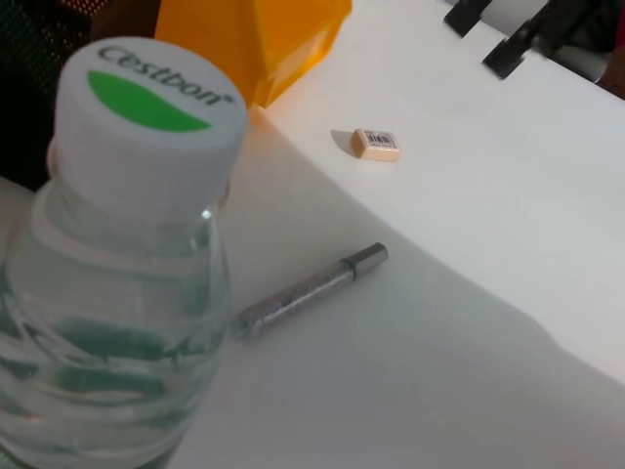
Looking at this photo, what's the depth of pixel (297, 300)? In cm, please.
Approx. 31.6 centimeters.
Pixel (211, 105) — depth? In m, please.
Approx. 0.102 meters.
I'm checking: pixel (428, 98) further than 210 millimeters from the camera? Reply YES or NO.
YES.
